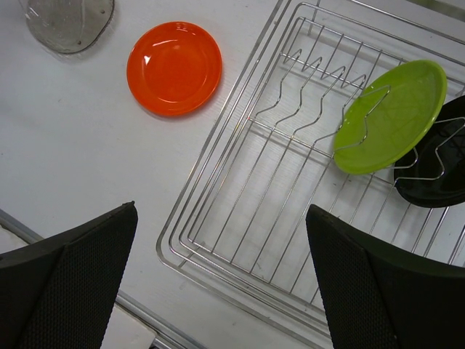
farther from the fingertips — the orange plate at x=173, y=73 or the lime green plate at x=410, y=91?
orange plate
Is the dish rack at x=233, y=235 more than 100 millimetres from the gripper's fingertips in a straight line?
yes
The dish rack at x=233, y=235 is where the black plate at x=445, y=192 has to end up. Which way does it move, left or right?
left
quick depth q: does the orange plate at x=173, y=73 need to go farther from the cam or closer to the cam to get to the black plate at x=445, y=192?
closer
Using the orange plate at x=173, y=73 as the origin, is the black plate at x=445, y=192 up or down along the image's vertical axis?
down
